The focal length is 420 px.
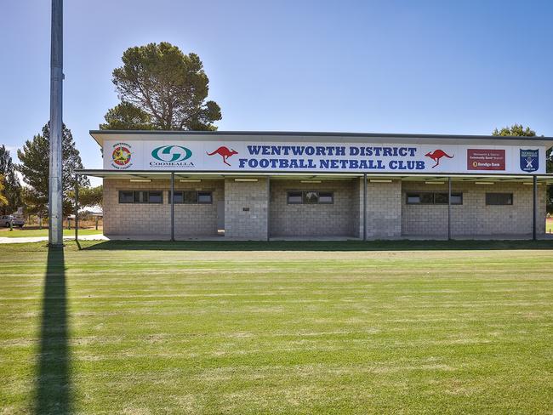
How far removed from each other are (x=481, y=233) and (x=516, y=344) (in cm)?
2220

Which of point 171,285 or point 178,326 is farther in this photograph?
point 171,285

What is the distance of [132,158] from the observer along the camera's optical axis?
21156mm

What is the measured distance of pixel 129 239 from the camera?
20.2 m

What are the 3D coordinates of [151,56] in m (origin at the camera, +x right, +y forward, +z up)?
(-12.27, 41.50, 14.77)

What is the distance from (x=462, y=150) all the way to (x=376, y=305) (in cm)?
1786

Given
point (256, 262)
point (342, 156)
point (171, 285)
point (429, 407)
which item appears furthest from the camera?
point (342, 156)

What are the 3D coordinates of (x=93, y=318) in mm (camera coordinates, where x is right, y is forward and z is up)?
(-2550, 5902, -1544)

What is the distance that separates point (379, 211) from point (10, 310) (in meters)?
18.6

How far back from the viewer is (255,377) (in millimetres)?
3908

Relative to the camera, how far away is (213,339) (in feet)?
16.3

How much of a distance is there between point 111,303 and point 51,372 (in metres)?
2.91

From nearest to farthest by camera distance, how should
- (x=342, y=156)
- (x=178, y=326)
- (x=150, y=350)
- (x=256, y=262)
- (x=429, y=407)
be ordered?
(x=429, y=407)
(x=150, y=350)
(x=178, y=326)
(x=256, y=262)
(x=342, y=156)

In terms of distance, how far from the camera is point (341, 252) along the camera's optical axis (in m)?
15.4

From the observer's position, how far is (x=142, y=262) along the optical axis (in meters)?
12.2

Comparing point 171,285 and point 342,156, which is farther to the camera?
point 342,156

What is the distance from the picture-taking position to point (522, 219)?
25359 mm

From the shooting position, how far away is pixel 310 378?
3871mm

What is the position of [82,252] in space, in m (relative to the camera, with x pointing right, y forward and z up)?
(-7.10, 15.50, -1.63)

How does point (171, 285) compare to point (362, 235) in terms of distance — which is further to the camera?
point (362, 235)

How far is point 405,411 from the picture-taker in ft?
10.7

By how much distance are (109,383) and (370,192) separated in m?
19.8

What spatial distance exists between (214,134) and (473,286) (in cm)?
1524
